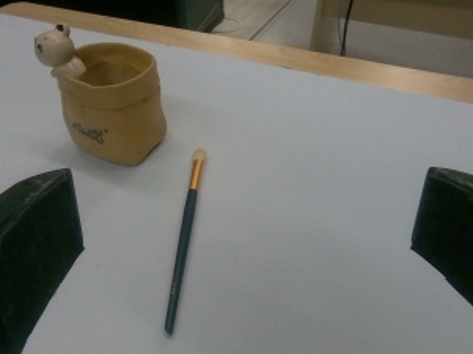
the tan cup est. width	7.6 centimeters
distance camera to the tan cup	24.4 centimeters
